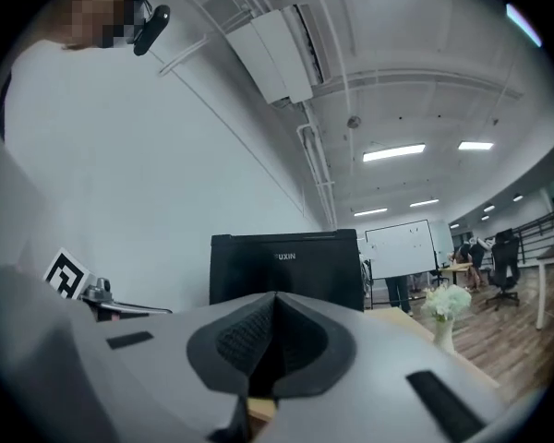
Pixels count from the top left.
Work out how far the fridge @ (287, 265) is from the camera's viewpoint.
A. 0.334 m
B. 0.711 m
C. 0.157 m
A.
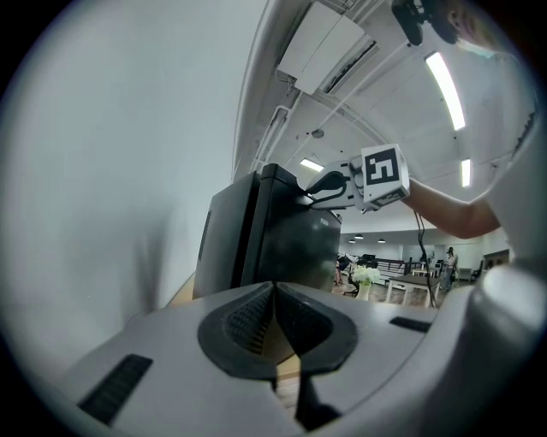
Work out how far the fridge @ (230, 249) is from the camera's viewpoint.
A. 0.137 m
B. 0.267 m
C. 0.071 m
B.
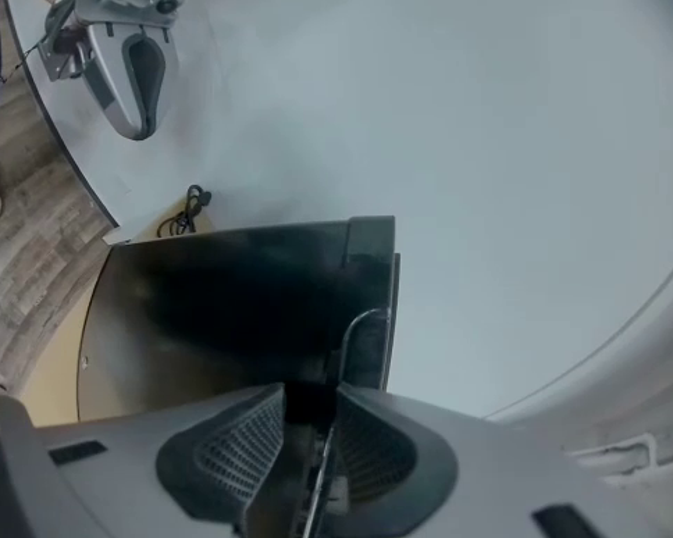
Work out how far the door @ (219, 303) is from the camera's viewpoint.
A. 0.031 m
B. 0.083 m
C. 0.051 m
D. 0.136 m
D.
